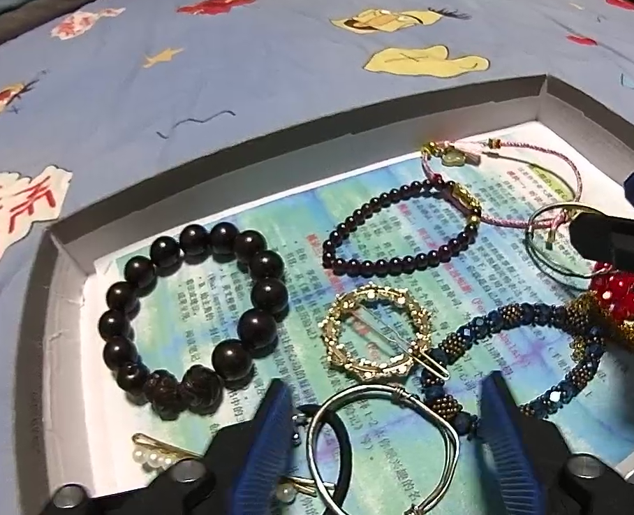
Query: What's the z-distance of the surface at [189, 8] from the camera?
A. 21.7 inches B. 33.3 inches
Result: A. 21.7 inches
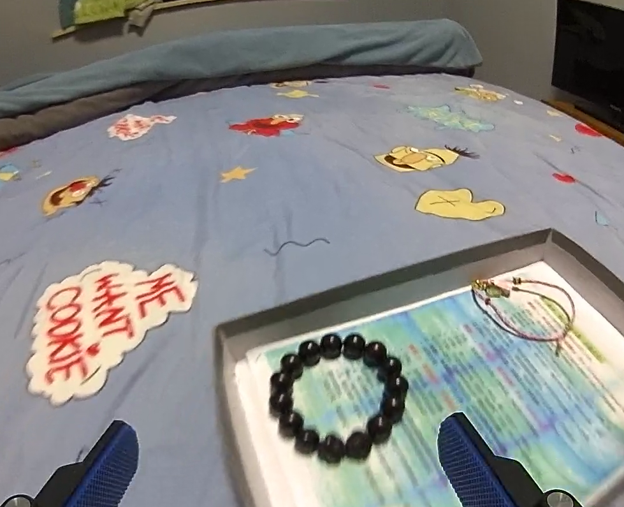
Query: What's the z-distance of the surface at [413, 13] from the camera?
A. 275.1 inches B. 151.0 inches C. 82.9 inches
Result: C. 82.9 inches
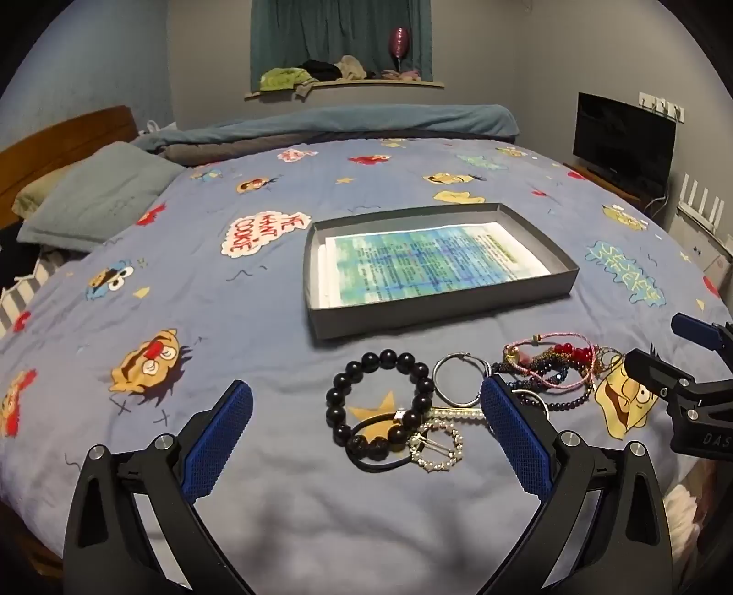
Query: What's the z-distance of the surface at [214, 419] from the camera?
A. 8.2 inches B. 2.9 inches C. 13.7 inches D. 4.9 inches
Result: B. 2.9 inches
